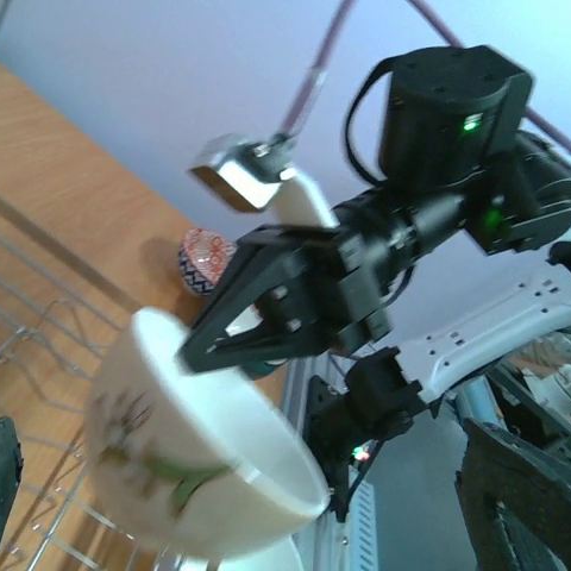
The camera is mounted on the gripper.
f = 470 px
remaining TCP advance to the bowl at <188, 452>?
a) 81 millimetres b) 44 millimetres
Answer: b
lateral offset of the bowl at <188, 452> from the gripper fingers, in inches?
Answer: left by 0.6 inches
